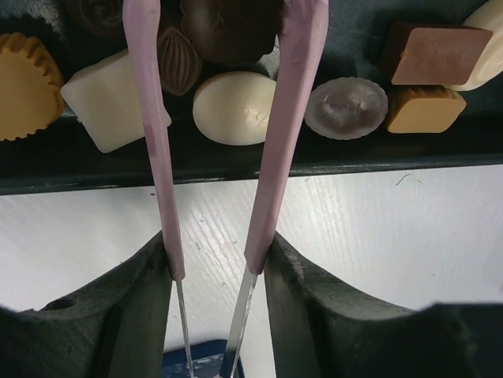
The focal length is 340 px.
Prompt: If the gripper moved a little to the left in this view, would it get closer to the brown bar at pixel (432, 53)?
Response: No.

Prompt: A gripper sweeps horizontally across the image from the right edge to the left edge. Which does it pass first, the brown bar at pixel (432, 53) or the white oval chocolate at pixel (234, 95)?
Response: The brown bar.

